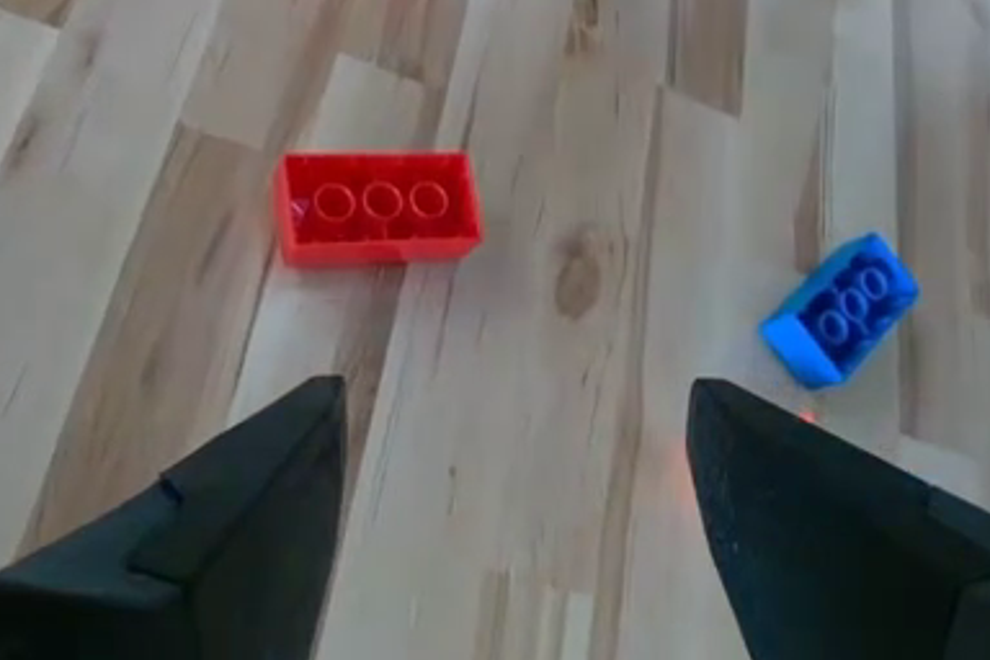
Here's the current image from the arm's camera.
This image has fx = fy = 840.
Scanning the image from left to right, is the red block at [375, 212] passed before the blue block at [839, 308]?

yes

Turn the picture a quarter turn clockwise: would the red block at [375, 212] be above or below the blue block at [839, 308]?

above

